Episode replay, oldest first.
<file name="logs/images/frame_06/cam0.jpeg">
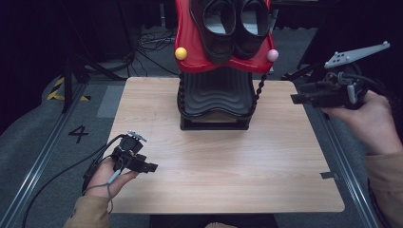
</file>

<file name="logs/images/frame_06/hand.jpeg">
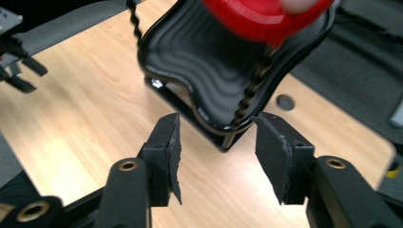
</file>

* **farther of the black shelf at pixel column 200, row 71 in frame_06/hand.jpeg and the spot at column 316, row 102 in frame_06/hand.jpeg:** The spot at column 316, row 102 in frame_06/hand.jpeg.
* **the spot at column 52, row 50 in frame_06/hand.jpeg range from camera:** 55 centimeters.
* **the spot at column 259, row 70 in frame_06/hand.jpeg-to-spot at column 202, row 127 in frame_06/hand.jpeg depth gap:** 23 centimeters.
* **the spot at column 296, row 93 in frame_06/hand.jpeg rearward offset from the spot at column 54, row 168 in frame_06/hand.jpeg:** 13 centimeters.
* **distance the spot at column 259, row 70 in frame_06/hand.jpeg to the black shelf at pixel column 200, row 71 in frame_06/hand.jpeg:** 15 centimeters.
